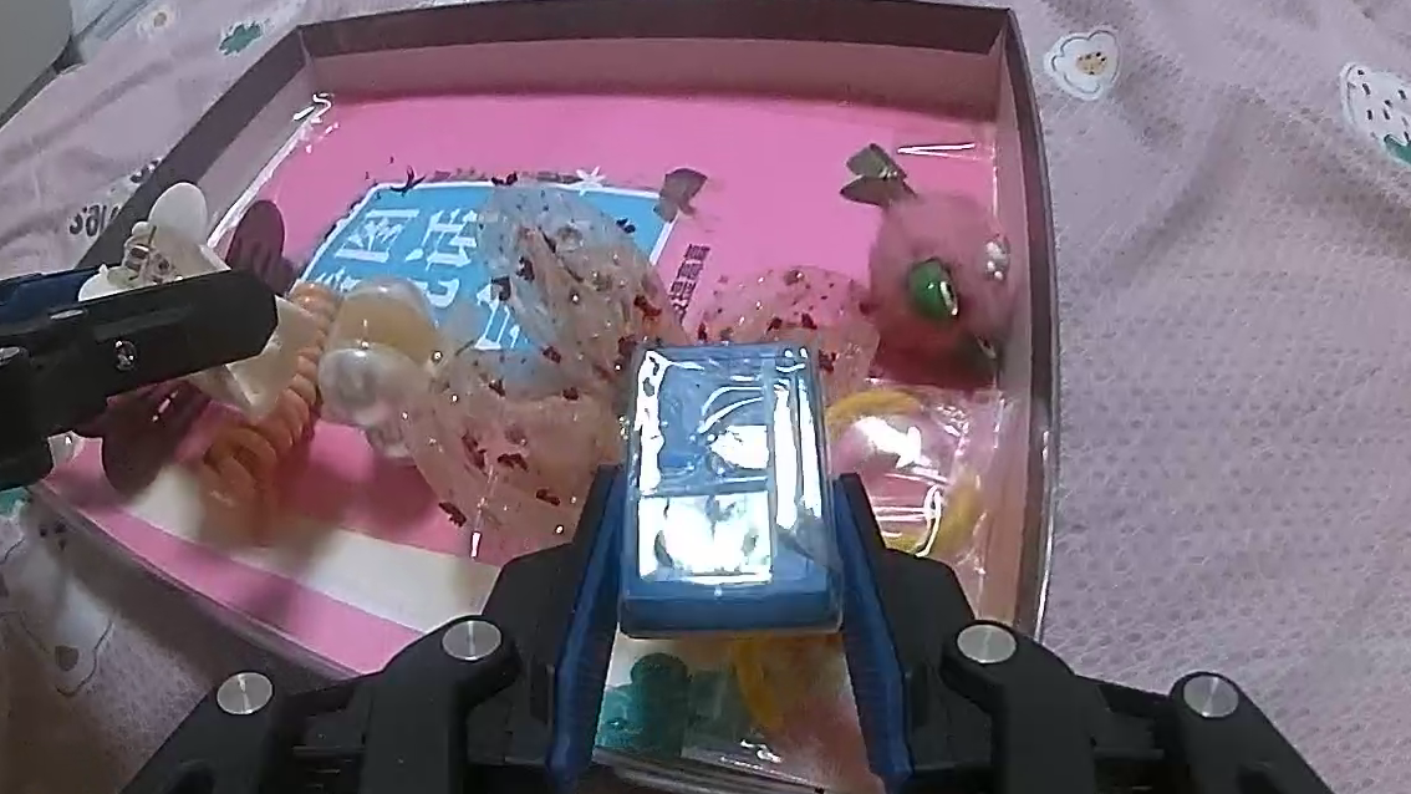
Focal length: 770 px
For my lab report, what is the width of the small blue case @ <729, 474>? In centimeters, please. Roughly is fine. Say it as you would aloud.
Three centimetres.
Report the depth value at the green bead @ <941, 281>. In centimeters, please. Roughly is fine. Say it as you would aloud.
Sixteen centimetres.
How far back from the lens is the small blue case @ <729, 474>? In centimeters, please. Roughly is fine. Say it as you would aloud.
Eleven centimetres.
